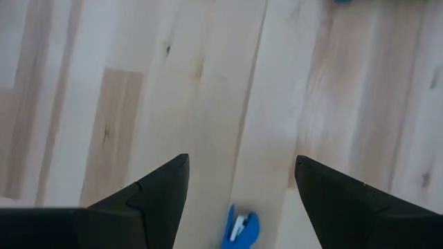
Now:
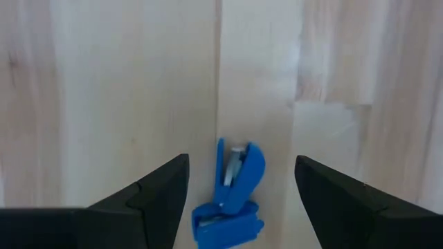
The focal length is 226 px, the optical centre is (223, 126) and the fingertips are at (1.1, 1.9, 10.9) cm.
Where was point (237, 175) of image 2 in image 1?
[240, 234]
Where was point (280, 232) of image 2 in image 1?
out of view
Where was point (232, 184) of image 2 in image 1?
[235, 240]
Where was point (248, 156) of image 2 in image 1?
[249, 222]
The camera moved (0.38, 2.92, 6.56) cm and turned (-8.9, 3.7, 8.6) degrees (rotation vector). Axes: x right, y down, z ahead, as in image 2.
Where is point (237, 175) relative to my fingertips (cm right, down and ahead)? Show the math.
Match in image 1: (240, 234)
Lens distortion: small, but the point shifts too little to triangulate reliably
Depth ≈ 12.1 cm
Right of the camera = (x - centre x) * depth / focal length = (237 - 223) * 12.1 / 226 = 0.7 cm
Down from the camera = (y - centre y) * depth / focal length = (175 - 126) * 12.1 / 226 = 2.6 cm
From the fingertips = (right, down, depth) - fingertips = (0.7, 2.6, 12.1) - (1.1, 1.9, 10.9) = (-0.4, 0.7, 1.2) cm
Between the fingers? maybe
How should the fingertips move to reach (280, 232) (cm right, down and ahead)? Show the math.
Match in image 1: out of view, so can't triangulate
Depth ≈ 13.9 cm
Right of the camera = (x - centre x) * depth / focal length = (280 - 223) * 13.9 / 226 = 3.5 cm
Down from the camera = (y - centre y) * depth / focal length = (232 - 126) * 13.9 / 226 = 6.5 cm
From the fingertips = (right, down, depth) - fingertips = (3.5, 6.5, 13.9) - (1.1, 1.9, 10.9) = (2.4, 4.6, 3.0) cm
Between the fingers? no
